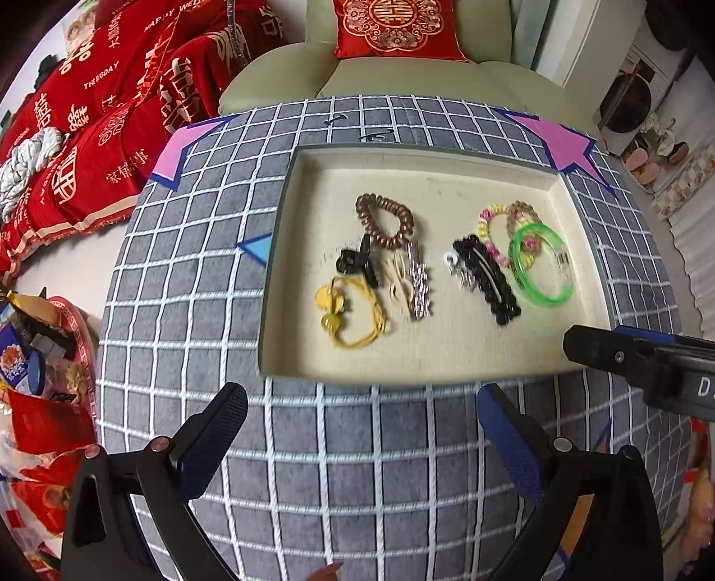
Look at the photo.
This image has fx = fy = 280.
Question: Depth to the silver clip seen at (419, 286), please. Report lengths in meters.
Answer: 0.212

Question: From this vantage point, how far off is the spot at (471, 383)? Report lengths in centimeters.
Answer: 18.9

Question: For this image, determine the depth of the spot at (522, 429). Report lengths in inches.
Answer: 2.8

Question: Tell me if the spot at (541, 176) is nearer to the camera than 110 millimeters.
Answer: Nope.

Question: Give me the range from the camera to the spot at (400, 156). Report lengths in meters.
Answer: 0.250

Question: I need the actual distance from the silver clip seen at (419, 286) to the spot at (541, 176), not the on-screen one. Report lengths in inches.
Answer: 8.0

